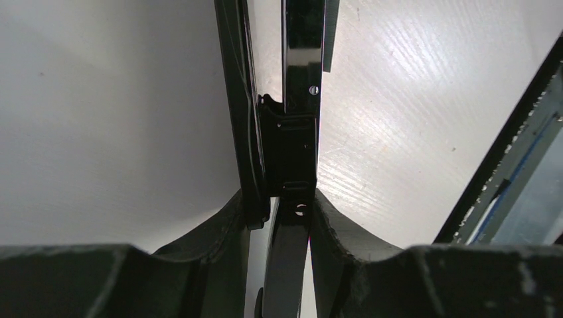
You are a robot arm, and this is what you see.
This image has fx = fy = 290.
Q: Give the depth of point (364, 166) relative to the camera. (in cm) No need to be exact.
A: 20 cm
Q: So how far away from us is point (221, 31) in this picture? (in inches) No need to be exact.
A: 3 in
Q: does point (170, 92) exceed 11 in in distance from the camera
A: no
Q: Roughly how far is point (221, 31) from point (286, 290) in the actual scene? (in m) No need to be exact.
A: 0.11 m
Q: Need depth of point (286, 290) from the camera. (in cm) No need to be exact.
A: 13 cm
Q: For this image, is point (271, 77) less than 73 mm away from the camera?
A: no
